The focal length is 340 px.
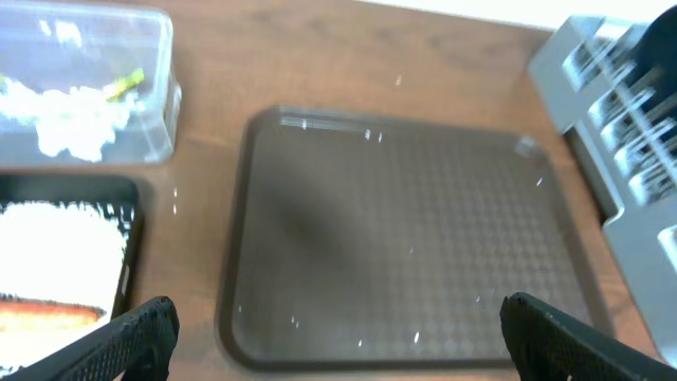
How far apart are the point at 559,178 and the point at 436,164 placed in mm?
183

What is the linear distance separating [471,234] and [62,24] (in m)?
0.498

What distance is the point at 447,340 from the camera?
1.102 feet

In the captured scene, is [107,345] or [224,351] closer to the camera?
[107,345]

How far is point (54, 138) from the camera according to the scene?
12.82 inches

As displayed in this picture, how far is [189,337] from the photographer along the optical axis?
299 millimetres

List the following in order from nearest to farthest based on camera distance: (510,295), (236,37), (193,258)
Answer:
(193,258)
(510,295)
(236,37)

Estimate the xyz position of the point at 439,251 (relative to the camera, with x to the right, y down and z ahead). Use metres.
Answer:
(0.109, 0.067, 0.383)

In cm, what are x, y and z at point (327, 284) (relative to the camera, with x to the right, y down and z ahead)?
(-1.4, 9.2, 34.2)

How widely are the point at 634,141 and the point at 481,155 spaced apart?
173 millimetres

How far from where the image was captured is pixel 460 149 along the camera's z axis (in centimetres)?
46.5

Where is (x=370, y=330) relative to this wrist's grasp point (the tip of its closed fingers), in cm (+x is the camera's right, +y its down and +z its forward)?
(2.9, 10.0, 23.3)

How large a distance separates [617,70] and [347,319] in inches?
20.31

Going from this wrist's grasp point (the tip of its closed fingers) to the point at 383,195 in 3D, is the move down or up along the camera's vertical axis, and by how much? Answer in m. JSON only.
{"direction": "up", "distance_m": 0.029}

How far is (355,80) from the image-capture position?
0.495 m

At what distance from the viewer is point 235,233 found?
1.154 ft

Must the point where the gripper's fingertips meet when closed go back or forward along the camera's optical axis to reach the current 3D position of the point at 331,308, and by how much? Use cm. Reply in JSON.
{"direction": "forward", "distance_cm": 23.6}

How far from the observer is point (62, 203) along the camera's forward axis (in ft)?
1.090

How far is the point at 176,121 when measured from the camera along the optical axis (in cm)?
39.7

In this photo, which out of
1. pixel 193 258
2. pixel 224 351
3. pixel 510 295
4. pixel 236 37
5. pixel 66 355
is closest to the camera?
pixel 66 355

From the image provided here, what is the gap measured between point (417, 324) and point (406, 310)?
0.016m

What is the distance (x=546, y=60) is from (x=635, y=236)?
0.302 meters

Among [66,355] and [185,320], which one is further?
[185,320]

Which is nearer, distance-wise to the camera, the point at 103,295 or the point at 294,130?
the point at 103,295

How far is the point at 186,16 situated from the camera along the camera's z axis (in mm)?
502

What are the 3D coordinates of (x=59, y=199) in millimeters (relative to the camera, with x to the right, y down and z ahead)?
(-276, 8, 333)

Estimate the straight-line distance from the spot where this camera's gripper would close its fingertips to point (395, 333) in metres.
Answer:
0.262
